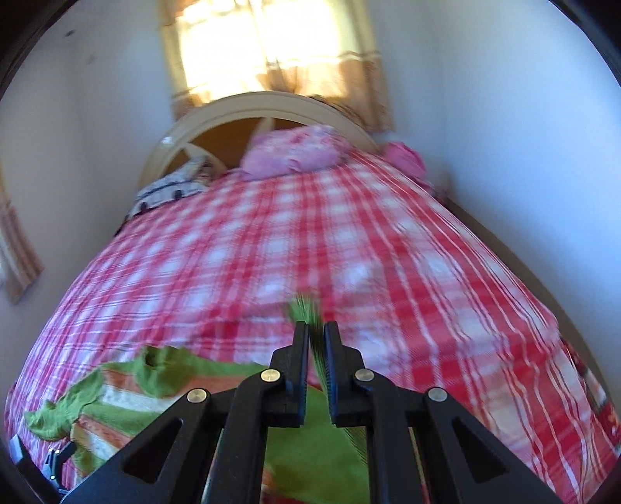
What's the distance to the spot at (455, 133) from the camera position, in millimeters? 1331 millimeters
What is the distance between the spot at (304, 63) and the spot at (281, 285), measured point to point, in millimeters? 1530 millimeters
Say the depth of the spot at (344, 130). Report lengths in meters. 1.362 meters
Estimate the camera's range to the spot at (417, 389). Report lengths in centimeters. 25.6 centimeters
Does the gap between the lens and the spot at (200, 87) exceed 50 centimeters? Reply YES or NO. YES
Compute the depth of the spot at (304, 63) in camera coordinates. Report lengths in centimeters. 114.2 centimeters
